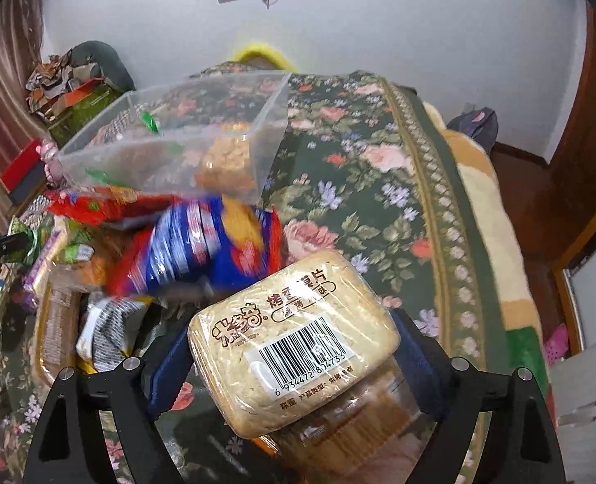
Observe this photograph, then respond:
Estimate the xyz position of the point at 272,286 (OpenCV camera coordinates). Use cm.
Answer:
(-1.0, 1.7, 9.9)

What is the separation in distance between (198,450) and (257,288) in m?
0.104

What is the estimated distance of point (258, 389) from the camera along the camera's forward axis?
7.4 cm

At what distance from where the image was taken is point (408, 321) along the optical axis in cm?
9.4

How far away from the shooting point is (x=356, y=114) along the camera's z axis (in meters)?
0.346

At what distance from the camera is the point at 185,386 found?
0.125m

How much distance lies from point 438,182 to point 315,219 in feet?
0.434

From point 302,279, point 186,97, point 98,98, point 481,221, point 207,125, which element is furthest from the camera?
point 98,98

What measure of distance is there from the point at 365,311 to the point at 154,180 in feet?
0.693

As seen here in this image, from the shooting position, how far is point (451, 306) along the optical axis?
14.5cm

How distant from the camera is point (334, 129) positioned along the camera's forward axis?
1.039 ft

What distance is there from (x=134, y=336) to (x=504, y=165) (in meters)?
1.934

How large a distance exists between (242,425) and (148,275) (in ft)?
0.295

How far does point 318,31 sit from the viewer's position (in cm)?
97.8

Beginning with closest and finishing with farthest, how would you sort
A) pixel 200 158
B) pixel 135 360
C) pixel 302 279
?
1. pixel 135 360
2. pixel 302 279
3. pixel 200 158

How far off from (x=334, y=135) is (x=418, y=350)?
27.9cm

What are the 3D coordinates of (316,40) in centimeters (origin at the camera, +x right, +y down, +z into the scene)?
(10.0, -105.4, 102.4)

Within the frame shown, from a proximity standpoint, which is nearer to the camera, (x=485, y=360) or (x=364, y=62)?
(x=485, y=360)

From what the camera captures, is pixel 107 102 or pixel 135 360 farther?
pixel 107 102

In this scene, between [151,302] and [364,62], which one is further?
[364,62]

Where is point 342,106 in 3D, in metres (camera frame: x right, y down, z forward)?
(0.076, -0.227, 0.381)

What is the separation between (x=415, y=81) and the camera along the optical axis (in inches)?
43.94

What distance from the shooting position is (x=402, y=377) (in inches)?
4.21
